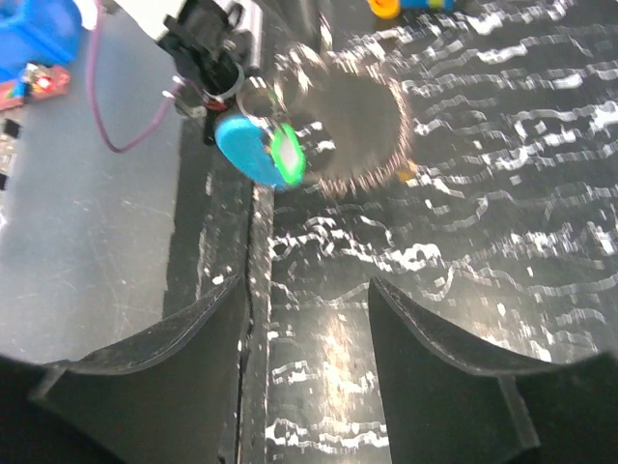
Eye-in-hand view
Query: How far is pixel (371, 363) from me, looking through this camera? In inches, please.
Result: I'd estimate 16.0 in.
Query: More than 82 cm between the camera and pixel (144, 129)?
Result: no
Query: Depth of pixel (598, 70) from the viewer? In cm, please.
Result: Depth: 42.2 cm.
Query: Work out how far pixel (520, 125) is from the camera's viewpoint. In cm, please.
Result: Pixel (520, 125) sits about 43.1 cm away.
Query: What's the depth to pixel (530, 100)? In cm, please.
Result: 43.6 cm.
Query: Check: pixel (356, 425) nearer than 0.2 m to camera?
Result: no
